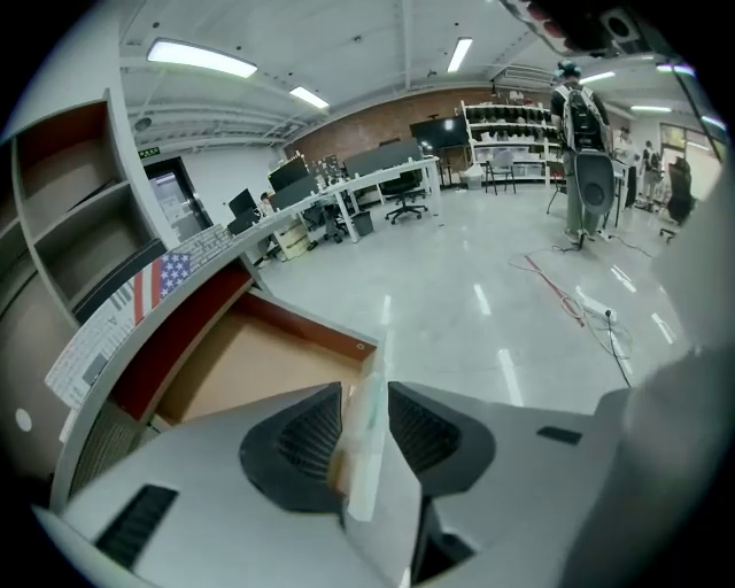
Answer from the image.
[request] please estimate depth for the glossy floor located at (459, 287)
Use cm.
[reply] The depth is 103.5 cm.
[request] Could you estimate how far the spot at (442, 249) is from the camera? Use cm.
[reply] Its depth is about 147.2 cm.
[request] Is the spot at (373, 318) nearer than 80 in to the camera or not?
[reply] Yes.
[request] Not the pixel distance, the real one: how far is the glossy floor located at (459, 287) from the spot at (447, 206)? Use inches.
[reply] 87.3 in or so.
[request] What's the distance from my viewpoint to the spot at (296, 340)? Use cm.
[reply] 23.4 cm, roughly.
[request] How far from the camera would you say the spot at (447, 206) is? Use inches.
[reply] Approximately 100.2 in.
